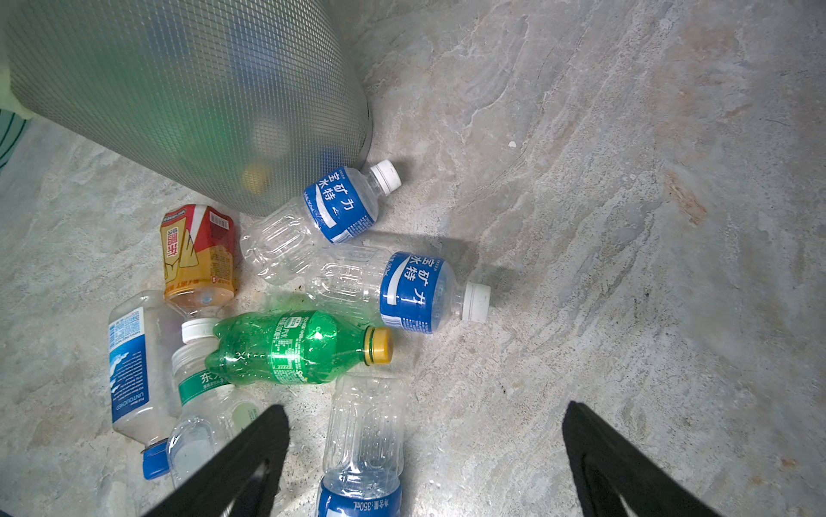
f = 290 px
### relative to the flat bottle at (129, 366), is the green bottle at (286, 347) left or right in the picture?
right

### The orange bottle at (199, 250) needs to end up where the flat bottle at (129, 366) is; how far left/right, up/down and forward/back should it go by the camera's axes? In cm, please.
4.2 cm left, 10.0 cm down, 2.8 cm back

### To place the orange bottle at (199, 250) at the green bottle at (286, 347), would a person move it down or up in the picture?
down

